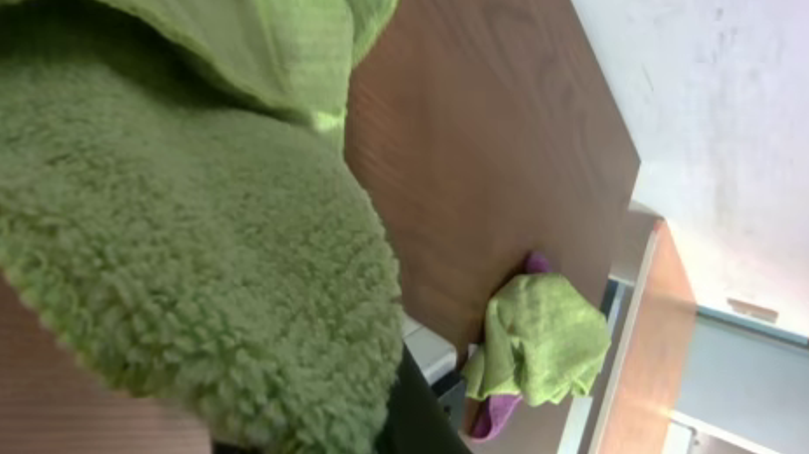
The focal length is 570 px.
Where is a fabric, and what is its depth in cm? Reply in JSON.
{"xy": [539, 357], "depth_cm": 57.6}
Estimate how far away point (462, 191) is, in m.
0.490
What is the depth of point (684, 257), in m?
1.610
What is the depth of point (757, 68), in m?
0.620
